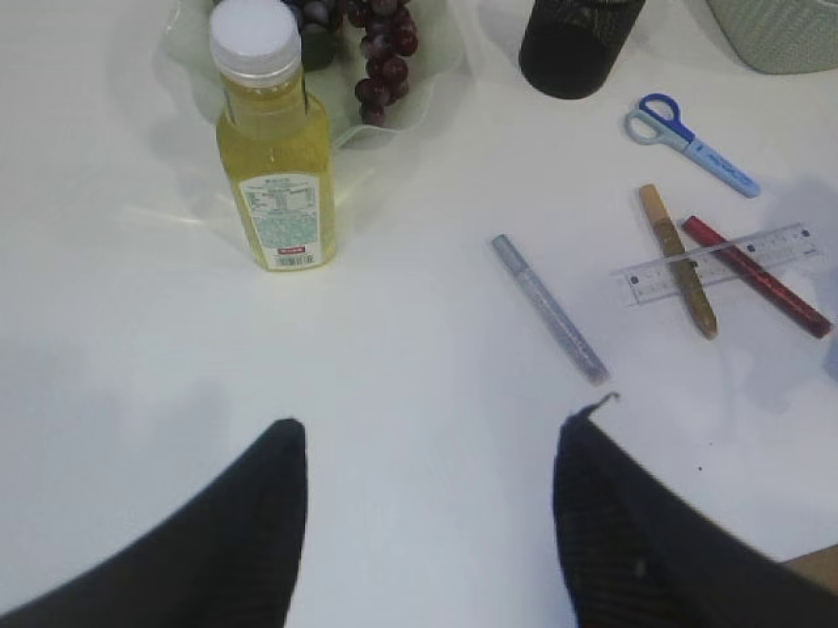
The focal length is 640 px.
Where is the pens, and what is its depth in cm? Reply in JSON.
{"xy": [550, 308], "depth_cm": 46.0}
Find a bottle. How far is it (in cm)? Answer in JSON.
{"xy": [273, 145], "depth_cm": 33.1}
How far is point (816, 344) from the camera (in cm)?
48.0
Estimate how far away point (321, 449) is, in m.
0.41
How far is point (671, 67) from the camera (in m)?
0.57
